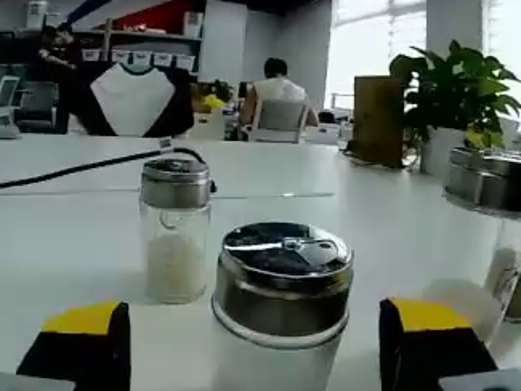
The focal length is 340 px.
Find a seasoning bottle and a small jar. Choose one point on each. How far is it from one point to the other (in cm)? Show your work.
Seasoning bottle: at (476, 241), depth: about 12.3 cm
Small jar: at (173, 183), depth: about 18.8 cm
Offset in the image plane: about 14.7 cm
Depth offset = 18.8 - 12.3 = 6.5 cm
Distance = sqrt(offset in the image plane^2 + depth offset^2) = sqrt(14.7^2 + 6.5^2) = 16.1 cm
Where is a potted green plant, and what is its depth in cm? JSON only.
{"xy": [456, 96], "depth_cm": 72.5}
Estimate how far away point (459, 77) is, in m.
0.727
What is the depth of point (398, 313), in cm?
9.2
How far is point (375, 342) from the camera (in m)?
0.172
